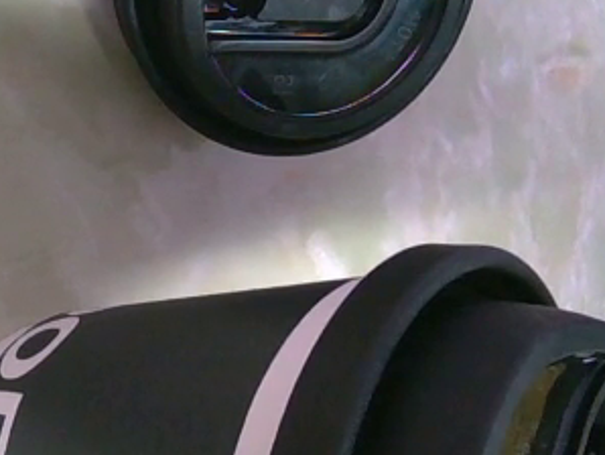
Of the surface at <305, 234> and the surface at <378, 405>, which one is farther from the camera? surface at <305, 234>
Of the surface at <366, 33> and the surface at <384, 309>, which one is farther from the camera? surface at <366, 33>
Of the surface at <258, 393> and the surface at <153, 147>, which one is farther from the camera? surface at <153, 147>
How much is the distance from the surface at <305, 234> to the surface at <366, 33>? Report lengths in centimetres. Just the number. 9.0
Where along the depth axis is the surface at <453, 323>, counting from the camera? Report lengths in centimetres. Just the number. 11.2
